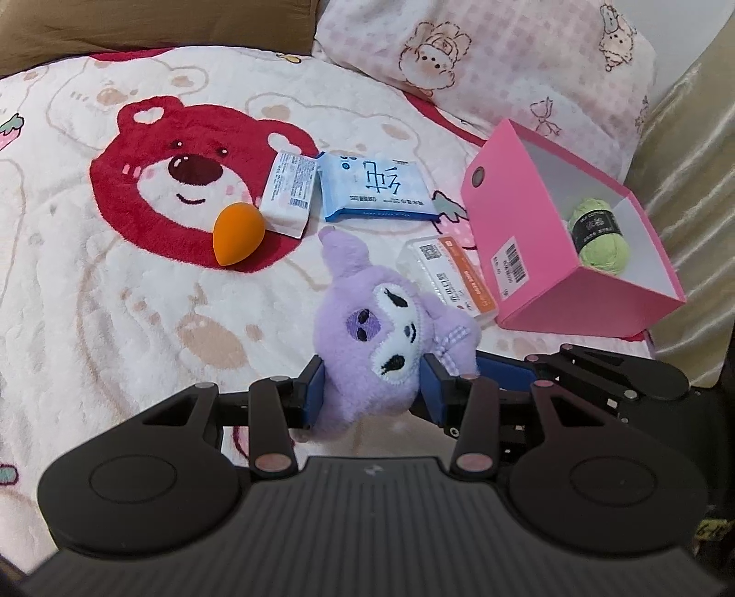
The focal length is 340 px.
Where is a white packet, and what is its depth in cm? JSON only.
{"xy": [289, 187], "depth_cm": 28.5}
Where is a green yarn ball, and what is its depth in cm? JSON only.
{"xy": [606, 253], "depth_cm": 38.5}
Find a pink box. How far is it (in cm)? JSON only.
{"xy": [524, 185], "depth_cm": 28.9}
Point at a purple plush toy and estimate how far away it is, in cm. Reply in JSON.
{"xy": [376, 326], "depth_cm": 13.4}
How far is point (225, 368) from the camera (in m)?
0.201
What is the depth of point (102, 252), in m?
0.199
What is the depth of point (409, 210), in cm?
33.5
